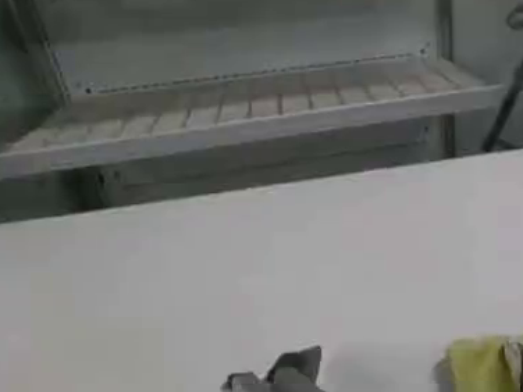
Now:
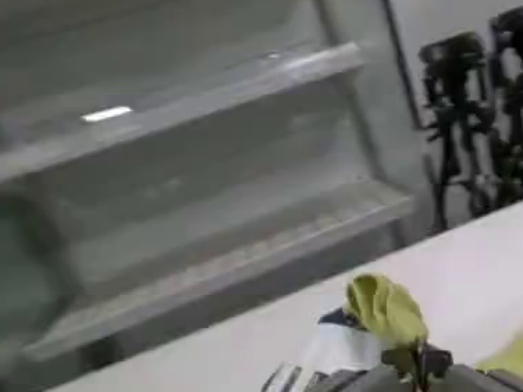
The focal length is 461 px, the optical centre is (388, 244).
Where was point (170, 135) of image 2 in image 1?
out of view
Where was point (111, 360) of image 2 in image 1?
[93, 196]
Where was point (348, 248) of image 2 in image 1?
[389, 133]
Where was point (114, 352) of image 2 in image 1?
[97, 187]
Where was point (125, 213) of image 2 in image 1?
[132, 19]
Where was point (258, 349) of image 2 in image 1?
[323, 244]
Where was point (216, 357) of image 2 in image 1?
[254, 240]
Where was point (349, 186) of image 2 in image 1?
[411, 58]
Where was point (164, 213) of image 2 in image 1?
[181, 32]
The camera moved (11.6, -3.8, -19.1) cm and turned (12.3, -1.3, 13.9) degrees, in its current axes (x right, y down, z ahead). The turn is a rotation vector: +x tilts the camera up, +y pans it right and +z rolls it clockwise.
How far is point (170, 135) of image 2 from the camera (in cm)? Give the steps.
Same point in image 1: out of view, so can't triangulate
Depth by eye: about 124.6 cm
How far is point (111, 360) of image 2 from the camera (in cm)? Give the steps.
Same point in image 1: (93, 196)
Lens distortion: small
Corrected for the turn = (93, 196) rotated by (-12.3, 1.3, -13.9) degrees = (112, 366)
Parallax in y = 366 - 360 = 6 px, too small to triangulate
Depth by eye: about 128.0 cm
